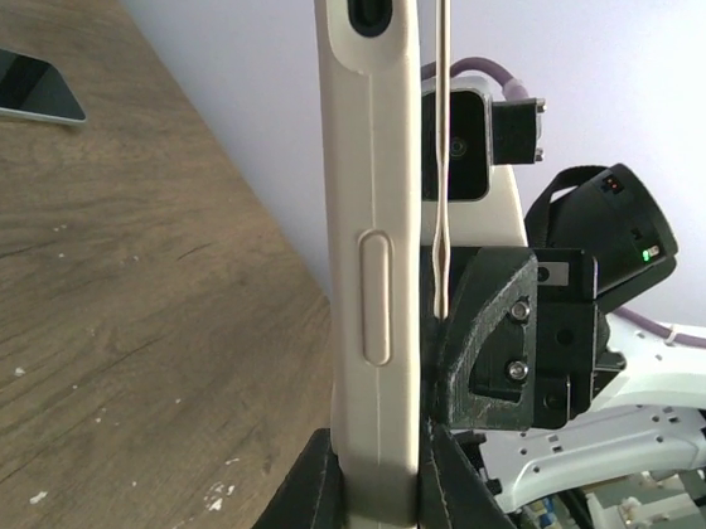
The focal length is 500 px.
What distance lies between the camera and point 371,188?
64 mm

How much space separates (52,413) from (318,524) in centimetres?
32.6

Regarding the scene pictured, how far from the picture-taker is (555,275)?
191mm

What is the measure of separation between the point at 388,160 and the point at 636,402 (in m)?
0.366

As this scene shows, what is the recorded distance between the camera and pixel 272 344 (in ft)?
1.821

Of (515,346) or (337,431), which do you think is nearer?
(337,431)

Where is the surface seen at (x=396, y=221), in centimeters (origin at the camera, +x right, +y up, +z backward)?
(0.6, 0.6, -6.5)

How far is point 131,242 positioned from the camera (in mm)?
460

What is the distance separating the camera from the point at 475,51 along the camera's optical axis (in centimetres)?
65.1

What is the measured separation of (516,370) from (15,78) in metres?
0.484

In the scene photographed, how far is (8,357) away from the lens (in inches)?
12.39

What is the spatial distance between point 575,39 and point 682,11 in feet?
0.405

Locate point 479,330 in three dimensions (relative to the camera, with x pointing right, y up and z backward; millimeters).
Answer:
(36, -19, -140)

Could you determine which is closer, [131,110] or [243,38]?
[131,110]

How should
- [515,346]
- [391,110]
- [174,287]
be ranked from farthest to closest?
[174,287], [515,346], [391,110]

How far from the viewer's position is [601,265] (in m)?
0.243

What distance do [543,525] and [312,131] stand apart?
0.872 metres

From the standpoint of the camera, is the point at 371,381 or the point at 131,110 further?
the point at 131,110

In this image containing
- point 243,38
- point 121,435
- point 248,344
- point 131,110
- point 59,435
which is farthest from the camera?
point 243,38

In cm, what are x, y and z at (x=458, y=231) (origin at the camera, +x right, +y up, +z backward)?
(4.4, 1.4, -20.3)

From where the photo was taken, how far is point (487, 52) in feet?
2.128

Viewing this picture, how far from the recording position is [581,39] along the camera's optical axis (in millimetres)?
618

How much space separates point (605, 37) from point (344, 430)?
699mm
